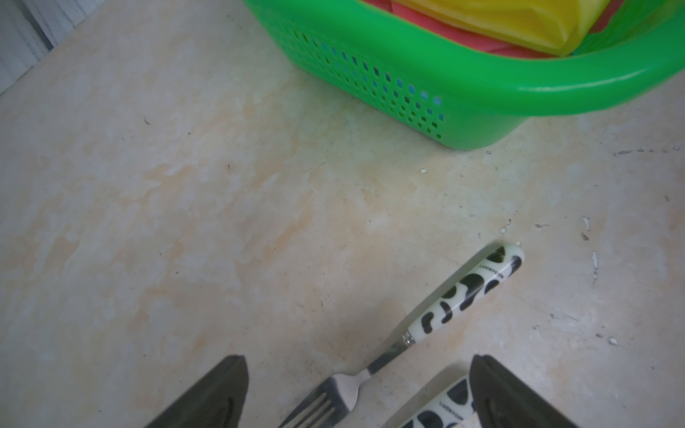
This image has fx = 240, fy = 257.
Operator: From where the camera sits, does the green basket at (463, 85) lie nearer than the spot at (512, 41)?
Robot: yes
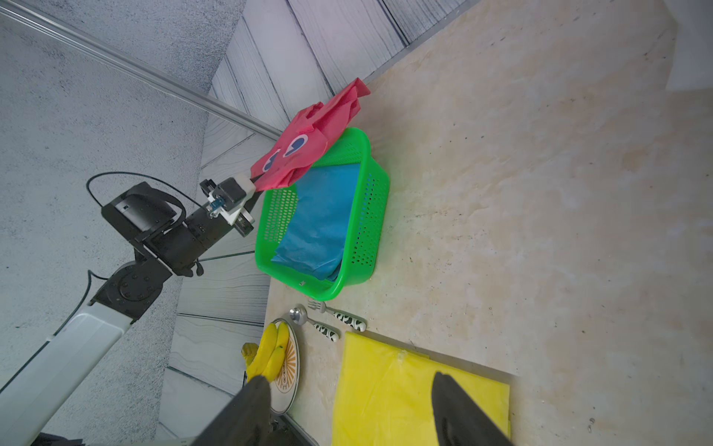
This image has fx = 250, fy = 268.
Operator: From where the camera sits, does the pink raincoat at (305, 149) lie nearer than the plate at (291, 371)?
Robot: yes
